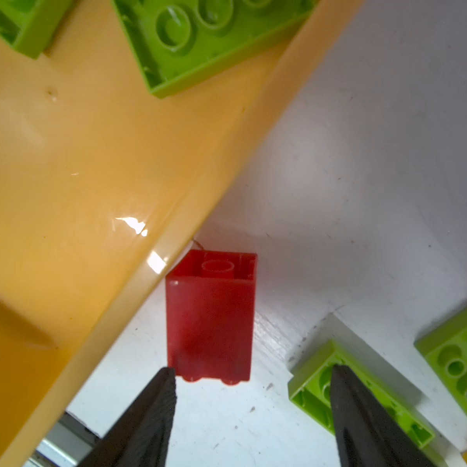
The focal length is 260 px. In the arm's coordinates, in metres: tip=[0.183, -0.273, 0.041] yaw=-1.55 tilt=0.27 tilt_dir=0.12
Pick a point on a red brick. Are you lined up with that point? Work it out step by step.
Red brick: pixel (211, 315)
Where the gripper would land: (253, 371)
Error right in the picture: about -0.015 m
Error up in the picture: about 0.021 m
Picture right, in the arm's axes = (cos(yaw), sin(yaw)) = (cos(-1.55), sin(-1.55)) = (0.021, -1.000)
Picture up, in the arm's axes = (-sin(yaw), cos(yaw)) = (1.000, 0.021)
Move = error right * picture right + error up * picture up = -0.015 * (0.021, -1.000) + 0.021 * (1.000, 0.021) = (0.021, 0.015) m
Goal = tip + move = (0.183, -0.273) + (0.021, 0.015) = (0.204, -0.258) m
Length of the move = sqrt(0.021^2 + 0.015^2) = 0.026 m
Lined up (within 0.02 m)? 0.026 >= 0.02, so no
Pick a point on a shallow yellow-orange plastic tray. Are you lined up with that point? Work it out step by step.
Shallow yellow-orange plastic tray: pixel (7, 182)
Where the gripper would land: (253, 371)
Error right in the picture: about -0.109 m
Error up in the picture: about 0.065 m
Picture right, in the arm's axes = (cos(yaw), sin(yaw)) = (cos(-1.55), sin(-1.55)) = (0.021, -1.000)
Picture up, in the arm's axes = (-sin(yaw), cos(yaw)) = (1.000, 0.021)
Move = error right * picture right + error up * picture up = -0.109 * (0.021, -1.000) + 0.065 * (1.000, 0.021) = (0.063, 0.110) m
Goal = tip + move = (0.183, -0.273) + (0.063, 0.110) = (0.246, -0.163) m
Length of the move = sqrt(0.063^2 + 0.110^2) = 0.127 m
Lined up (within 0.02 m)? 0.127 >= 0.02, so no
